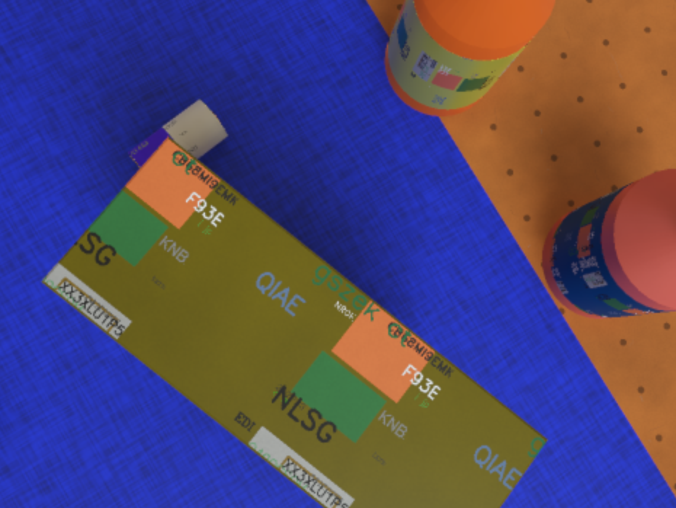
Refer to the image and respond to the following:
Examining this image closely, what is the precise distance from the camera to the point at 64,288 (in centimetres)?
25.9

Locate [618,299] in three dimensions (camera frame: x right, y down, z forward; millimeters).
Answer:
(142, 23, 428)

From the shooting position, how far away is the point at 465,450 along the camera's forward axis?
264 millimetres

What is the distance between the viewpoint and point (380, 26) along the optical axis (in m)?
0.514

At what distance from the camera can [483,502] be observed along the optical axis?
263 mm

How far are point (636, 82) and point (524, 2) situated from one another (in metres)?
0.179

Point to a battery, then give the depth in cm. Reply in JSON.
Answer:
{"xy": [186, 131], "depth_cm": 46.9}

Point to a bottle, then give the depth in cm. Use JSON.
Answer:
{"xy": [473, 6], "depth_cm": 38.0}

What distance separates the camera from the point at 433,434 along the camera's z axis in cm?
26.4

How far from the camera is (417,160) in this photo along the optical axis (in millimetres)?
506

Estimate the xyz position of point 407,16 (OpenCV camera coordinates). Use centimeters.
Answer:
(3.6, -12.1, 43.0)

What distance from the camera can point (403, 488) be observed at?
26.1 centimetres

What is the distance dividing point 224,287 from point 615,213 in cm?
22.1

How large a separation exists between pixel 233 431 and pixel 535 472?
0.283 meters

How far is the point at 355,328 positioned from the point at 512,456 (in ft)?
0.207

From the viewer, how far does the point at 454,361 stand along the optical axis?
494 millimetres
